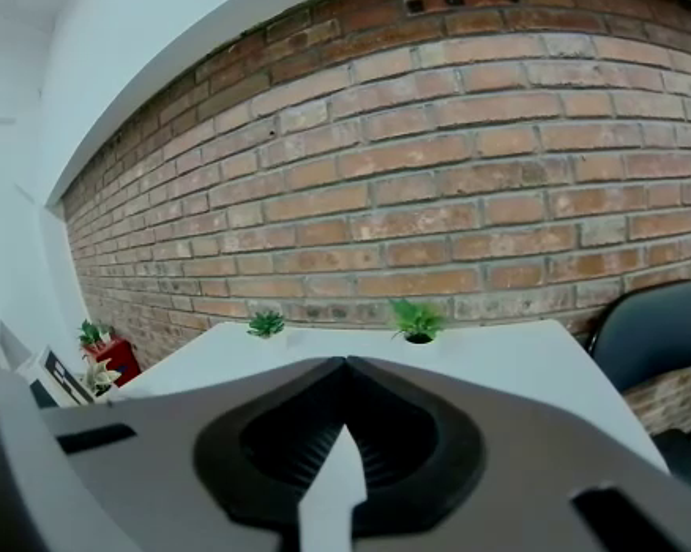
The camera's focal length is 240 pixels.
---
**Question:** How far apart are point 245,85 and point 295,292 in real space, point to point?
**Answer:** ~481mm

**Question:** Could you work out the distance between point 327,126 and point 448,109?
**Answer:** ~219mm

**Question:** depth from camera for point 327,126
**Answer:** ~385mm

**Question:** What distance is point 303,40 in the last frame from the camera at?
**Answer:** ~332mm

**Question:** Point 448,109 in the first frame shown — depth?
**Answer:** ~315mm

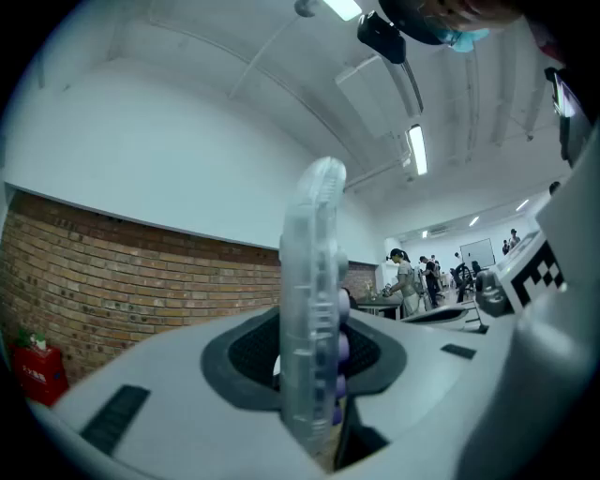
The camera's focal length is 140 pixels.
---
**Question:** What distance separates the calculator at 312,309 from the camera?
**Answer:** ~74mm

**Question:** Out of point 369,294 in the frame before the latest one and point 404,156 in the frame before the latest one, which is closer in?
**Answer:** Point 404,156 in the frame before the latest one

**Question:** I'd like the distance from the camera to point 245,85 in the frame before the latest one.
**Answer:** ~400mm

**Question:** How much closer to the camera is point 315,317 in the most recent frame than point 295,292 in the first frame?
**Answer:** 450mm

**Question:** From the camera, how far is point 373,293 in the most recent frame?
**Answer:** ~2045mm

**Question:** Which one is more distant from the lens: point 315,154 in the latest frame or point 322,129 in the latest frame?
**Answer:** Point 315,154 in the latest frame

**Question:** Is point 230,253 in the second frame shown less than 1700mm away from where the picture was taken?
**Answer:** Yes

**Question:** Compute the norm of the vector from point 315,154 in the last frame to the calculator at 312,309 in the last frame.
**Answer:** ~2436mm

